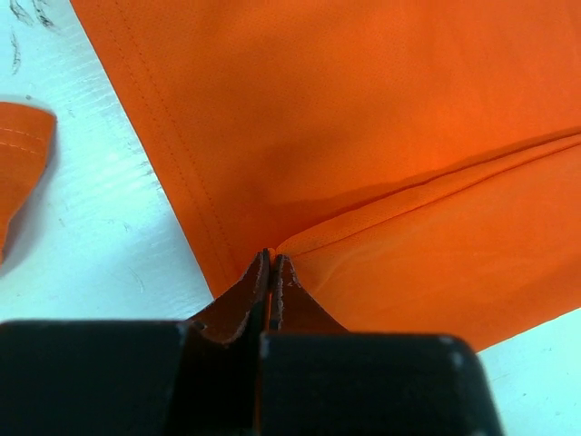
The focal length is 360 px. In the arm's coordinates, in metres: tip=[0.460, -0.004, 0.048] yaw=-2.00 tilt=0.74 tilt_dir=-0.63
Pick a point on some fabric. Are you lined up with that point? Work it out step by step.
Fabric: pixel (386, 143)
Where the gripper would land if lowered vertically: (266, 245)
Offset right in the image ≈ 0.061 m
Offset up in the image ≈ 0.052 m
Image right, in the arm's axes = (cos(yaw), sin(yaw)) = (cos(-2.00), sin(-2.00)) = (-0.416, -0.909)
Image up, in the arm's axes = (-sin(yaw), cos(yaw)) = (0.909, -0.416)
Move = offset right * image right + offset up * image up = 0.061 * (-0.416, -0.909) + 0.052 * (0.909, -0.416) = (0.022, -0.077) m
Target = tip + move = (0.460, -0.004) + (0.022, -0.077) = (0.482, -0.081) m
Length of the move = sqrt(0.022^2 + (-0.077)^2) = 0.080 m
Lined up (within 0.02 m)? 0.080 >= 0.02, so no
